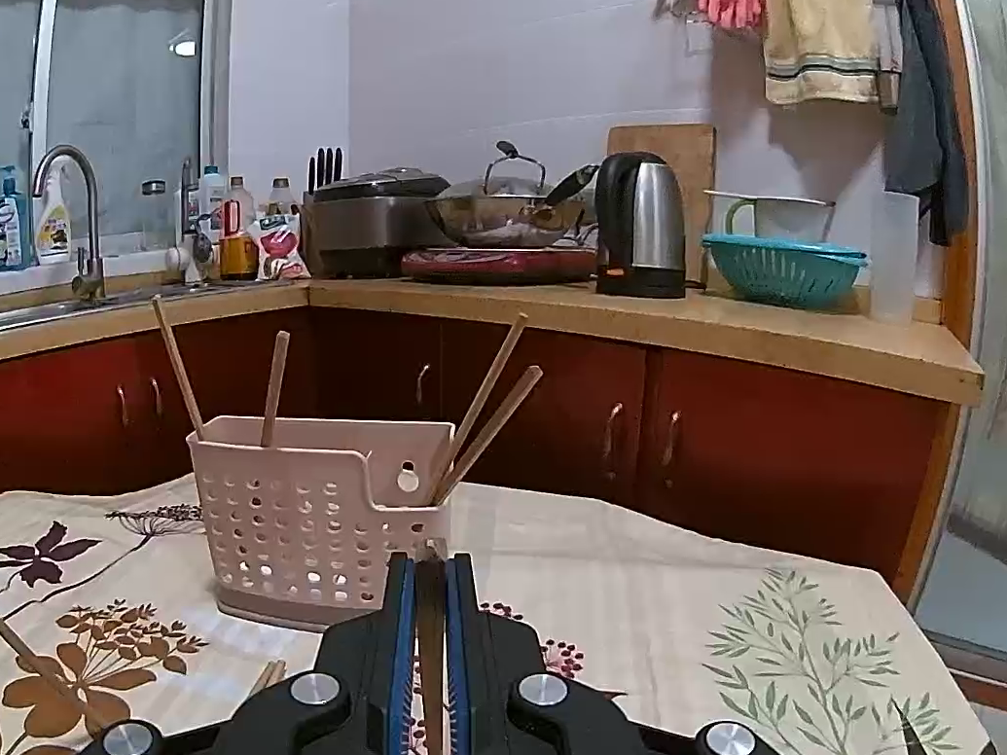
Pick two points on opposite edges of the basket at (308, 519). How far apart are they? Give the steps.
Physical size ≈ 15.8 cm
Edges: (313, 630), (321, 420)
Size in pixels = √((321 − 313)² + (630 − 420)²) = 210 px
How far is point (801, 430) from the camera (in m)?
0.59
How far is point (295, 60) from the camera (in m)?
1.60
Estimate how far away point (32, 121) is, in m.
1.18
